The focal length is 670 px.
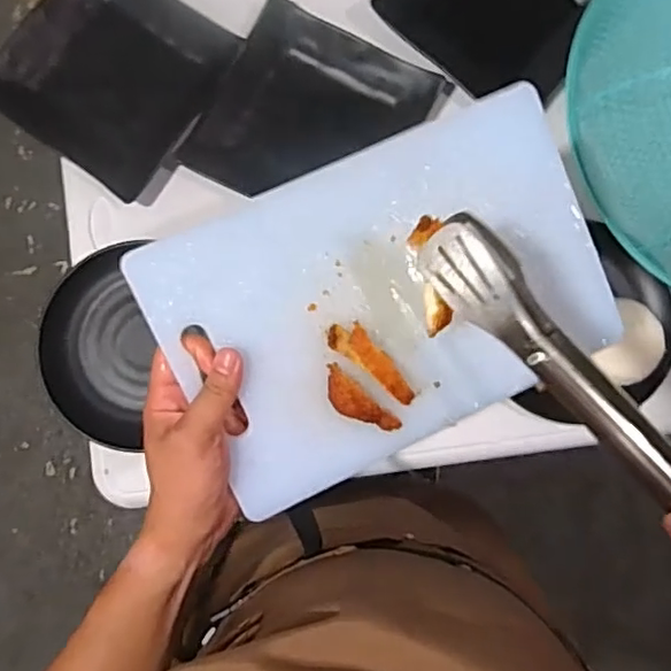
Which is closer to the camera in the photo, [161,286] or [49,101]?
[161,286]

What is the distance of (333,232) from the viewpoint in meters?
0.432

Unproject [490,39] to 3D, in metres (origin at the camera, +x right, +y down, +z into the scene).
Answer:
(0.179, -0.342, 0.774)

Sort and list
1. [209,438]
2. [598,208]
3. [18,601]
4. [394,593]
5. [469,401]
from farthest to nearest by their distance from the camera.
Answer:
[18,601]
[598,208]
[469,401]
[209,438]
[394,593]

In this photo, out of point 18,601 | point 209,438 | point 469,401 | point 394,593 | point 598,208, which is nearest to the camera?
point 394,593

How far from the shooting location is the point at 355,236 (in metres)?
0.434

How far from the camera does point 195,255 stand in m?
0.422

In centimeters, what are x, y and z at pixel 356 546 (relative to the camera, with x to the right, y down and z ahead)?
(1.5, 14.6, 46.3)

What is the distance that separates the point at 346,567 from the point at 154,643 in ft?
0.429

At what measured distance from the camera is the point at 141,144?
75.3cm

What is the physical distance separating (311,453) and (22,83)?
1.864ft

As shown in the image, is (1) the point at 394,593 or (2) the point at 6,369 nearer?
(1) the point at 394,593

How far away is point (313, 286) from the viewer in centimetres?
43.2

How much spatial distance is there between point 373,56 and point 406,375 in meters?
0.451

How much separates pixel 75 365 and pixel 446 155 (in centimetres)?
48.0

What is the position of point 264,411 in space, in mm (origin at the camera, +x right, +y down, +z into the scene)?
(-46, 50, 438)

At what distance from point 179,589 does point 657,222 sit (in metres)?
0.583

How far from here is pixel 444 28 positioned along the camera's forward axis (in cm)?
76.6

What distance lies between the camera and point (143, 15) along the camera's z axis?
2.486ft

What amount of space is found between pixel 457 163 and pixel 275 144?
14.77 inches

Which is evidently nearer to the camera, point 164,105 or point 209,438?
point 209,438

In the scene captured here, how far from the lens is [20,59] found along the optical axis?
73.8cm

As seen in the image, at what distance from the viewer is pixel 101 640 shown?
1.344ft
